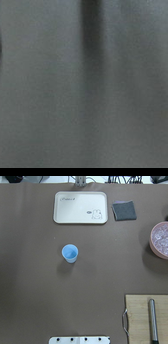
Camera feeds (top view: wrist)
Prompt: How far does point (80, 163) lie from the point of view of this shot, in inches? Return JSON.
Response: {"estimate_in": 16.6}

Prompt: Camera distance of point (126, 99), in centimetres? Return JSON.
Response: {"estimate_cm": 43.2}

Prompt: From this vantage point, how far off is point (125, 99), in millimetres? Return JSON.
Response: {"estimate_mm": 432}

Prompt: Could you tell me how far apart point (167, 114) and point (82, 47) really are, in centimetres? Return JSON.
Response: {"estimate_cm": 12.1}

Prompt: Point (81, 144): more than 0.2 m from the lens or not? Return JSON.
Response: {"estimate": true}

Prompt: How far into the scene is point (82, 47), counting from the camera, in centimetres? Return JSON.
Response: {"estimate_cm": 45.3}

